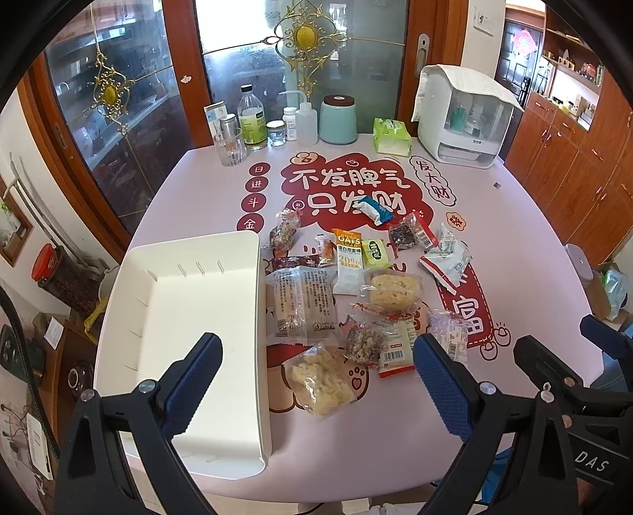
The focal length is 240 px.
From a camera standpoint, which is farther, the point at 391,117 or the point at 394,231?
the point at 391,117

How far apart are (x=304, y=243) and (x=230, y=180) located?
29.0 cm

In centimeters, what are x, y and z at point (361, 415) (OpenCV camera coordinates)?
(6.1, 19.1, 27.4)

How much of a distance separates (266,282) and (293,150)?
0.44 m

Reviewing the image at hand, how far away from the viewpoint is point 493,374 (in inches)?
11.17

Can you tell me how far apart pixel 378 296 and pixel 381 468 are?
24.6 centimetres

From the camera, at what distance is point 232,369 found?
1.009 feet

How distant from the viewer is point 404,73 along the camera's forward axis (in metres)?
0.53

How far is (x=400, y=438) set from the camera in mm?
250

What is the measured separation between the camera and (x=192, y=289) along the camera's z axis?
38.0cm

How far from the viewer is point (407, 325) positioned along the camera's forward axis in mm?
327

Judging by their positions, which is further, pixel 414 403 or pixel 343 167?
pixel 343 167

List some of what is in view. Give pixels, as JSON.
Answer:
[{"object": "glass", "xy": [231, 147]}]

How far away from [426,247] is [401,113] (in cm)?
53.8

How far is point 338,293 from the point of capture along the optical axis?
37.6cm

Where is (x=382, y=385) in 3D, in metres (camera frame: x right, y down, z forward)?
(0.091, 0.158, 0.295)

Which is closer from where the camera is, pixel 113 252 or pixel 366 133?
pixel 366 133

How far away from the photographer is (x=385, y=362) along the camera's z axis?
303 mm
